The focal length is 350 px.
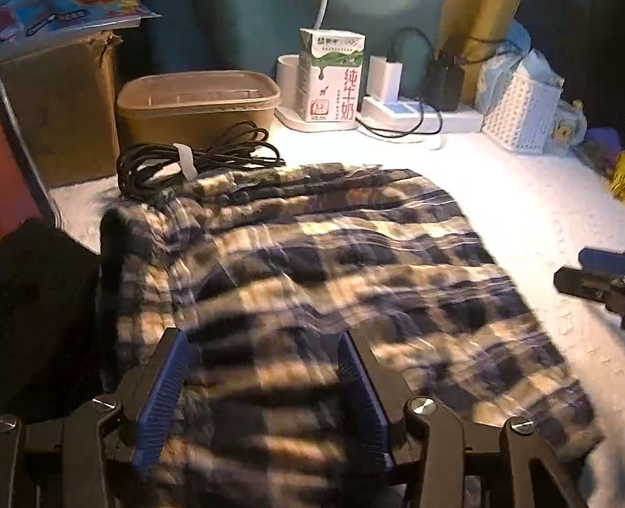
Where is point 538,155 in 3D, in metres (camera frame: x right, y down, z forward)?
(0.362, -0.149, 0.455)

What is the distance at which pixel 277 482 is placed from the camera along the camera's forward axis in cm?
8.8

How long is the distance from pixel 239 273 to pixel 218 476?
82 mm

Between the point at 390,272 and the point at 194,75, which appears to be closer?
the point at 390,272

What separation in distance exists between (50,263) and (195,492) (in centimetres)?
15.2

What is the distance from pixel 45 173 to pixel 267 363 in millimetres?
279

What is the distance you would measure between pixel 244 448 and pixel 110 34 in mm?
305

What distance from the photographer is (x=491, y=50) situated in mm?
407

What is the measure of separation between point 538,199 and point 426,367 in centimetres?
33.4

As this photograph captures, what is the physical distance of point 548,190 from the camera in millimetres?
377

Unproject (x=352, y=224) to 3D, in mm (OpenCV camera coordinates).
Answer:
(22, -16, 192)

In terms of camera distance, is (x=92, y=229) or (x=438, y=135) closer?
(x=92, y=229)

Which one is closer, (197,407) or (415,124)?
(197,407)

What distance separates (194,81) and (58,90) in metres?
0.158

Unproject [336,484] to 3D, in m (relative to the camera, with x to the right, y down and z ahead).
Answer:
(0.010, 0.069, 0.090)

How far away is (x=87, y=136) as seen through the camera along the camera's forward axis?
0.244 m

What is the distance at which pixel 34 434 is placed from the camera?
56 mm

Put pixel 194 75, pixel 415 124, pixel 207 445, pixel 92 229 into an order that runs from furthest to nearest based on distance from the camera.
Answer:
pixel 415 124 → pixel 194 75 → pixel 92 229 → pixel 207 445

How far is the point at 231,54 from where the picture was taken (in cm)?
36.5

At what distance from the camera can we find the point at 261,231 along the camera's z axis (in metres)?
0.171

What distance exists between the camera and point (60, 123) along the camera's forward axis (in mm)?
223

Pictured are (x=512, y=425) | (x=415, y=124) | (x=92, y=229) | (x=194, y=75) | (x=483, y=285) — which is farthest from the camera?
(x=415, y=124)

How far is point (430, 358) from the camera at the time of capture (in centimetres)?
13.7
